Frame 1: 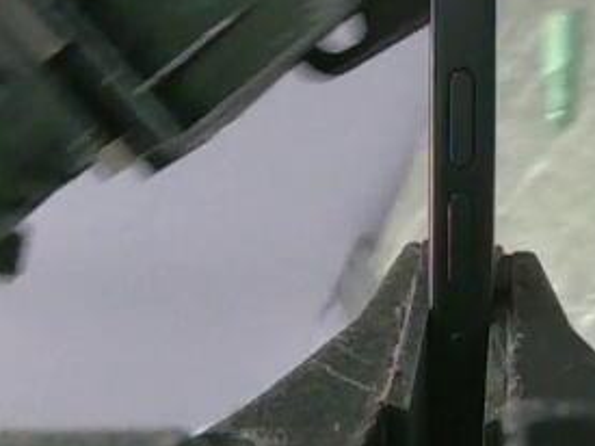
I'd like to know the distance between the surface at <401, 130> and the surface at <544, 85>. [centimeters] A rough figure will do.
20
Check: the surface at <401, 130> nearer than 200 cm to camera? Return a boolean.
true
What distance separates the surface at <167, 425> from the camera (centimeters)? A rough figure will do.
93
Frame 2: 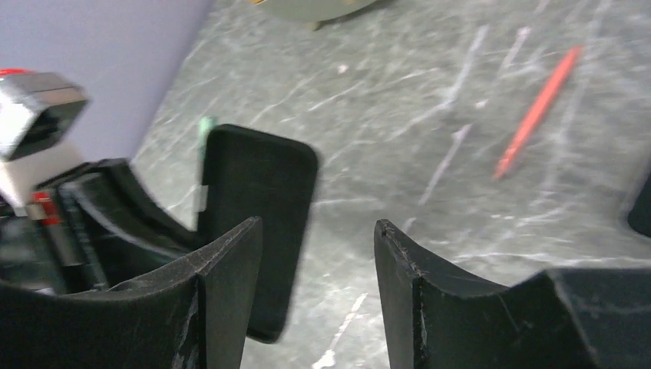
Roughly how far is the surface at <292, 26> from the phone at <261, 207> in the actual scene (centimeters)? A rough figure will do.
37
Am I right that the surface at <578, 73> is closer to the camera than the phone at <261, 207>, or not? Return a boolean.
false
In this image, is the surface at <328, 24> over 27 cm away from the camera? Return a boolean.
true
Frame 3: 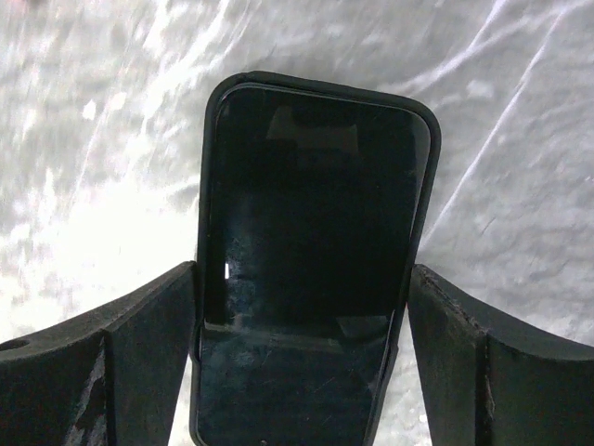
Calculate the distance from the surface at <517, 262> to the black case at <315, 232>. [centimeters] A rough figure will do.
8
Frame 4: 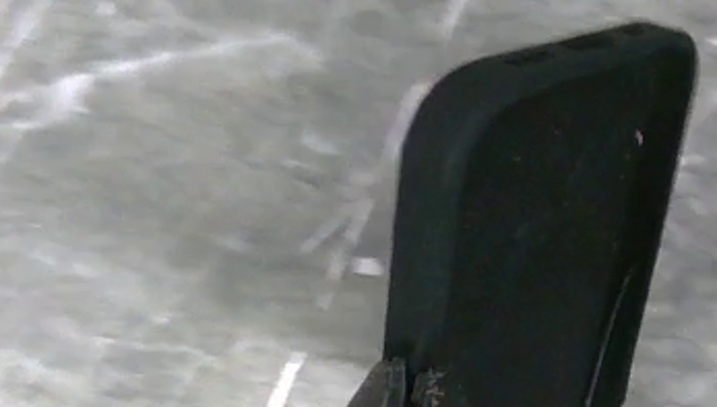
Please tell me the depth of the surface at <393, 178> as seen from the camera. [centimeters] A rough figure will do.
29
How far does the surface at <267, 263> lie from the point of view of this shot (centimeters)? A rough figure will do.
31
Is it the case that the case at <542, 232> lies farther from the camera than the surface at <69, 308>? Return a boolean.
false
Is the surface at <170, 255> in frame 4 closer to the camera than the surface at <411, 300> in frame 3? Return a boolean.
false
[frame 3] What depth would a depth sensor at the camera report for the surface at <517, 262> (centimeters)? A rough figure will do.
15
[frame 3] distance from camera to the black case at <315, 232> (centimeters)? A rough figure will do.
14
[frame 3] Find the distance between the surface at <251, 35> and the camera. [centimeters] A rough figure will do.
13
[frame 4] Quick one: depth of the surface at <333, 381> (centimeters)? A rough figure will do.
30
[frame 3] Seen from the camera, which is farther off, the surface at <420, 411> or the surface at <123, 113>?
surface at <420, 411>
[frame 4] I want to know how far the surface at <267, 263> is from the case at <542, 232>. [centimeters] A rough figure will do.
15
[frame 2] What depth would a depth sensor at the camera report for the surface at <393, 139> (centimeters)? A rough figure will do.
39
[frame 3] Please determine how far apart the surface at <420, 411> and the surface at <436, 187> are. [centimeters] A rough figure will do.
10
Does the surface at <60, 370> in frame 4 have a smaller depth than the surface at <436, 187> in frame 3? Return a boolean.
false
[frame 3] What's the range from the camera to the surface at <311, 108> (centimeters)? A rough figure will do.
13
